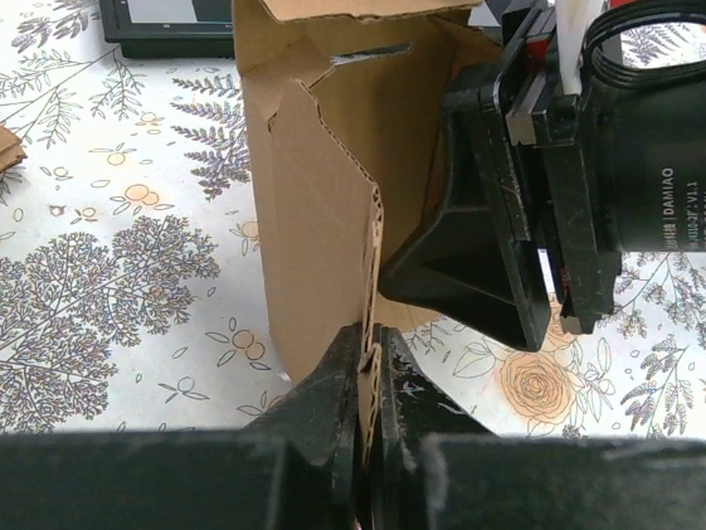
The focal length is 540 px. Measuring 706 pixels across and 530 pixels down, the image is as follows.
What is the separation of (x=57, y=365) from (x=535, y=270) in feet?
0.634

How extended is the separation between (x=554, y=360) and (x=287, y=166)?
0.645 ft

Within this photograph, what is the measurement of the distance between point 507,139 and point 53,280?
8.12 inches

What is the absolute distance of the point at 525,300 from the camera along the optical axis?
0.580 ft

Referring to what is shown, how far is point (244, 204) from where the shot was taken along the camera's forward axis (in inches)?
11.37

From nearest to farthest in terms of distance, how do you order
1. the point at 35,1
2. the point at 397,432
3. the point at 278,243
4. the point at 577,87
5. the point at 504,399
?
the point at 397,432 → the point at 577,87 → the point at 278,243 → the point at 504,399 → the point at 35,1

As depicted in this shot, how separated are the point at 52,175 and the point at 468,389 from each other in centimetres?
23.0

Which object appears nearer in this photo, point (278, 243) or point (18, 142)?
point (278, 243)

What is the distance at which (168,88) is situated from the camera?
31.9 centimetres

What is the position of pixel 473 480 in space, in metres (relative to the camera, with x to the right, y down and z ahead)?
(0.007, 0.013, 0.031)

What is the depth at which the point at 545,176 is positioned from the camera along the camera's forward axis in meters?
0.159

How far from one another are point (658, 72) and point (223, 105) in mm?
240

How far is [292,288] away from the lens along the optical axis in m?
0.176

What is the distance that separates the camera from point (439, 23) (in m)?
0.172

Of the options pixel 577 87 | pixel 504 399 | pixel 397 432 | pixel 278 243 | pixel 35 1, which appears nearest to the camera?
pixel 397 432

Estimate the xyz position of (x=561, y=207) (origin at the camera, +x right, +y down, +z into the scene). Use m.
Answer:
(0.060, -0.017, 0.152)

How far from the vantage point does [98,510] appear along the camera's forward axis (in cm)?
3.1

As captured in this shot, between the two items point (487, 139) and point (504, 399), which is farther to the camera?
point (504, 399)

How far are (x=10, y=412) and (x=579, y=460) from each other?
239 millimetres

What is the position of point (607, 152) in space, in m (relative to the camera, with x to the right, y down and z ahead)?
(0.073, -0.032, 0.151)

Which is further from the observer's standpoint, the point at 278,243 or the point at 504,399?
the point at 504,399

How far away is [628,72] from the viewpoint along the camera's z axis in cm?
15.2

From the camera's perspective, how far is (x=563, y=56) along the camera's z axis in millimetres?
140
